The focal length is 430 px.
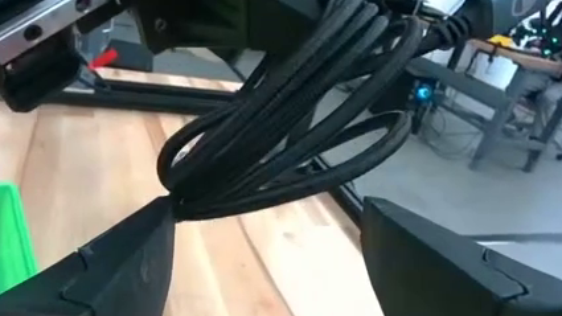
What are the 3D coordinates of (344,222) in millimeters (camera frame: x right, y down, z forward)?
(70, 73, 498)

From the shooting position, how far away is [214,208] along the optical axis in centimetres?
10.6

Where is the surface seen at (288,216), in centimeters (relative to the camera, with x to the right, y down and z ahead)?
(0.7, 6.4, 47.8)

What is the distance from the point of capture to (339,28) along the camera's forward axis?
0.11m

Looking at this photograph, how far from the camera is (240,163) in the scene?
0.11 m

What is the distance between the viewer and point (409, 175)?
2780mm

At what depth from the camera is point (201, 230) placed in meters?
0.41

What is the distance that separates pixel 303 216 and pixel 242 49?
350 mm

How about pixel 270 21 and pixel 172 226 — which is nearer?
pixel 172 226

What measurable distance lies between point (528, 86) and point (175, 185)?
3.55m

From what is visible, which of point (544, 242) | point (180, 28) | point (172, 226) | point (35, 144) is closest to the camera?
point (172, 226)

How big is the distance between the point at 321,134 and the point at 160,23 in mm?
89

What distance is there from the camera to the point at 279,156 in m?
0.11

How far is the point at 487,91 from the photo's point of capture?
3.24 m

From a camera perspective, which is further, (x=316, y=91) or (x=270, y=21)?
(x=270, y=21)

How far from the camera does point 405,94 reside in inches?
136.56

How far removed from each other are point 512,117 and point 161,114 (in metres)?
3.37

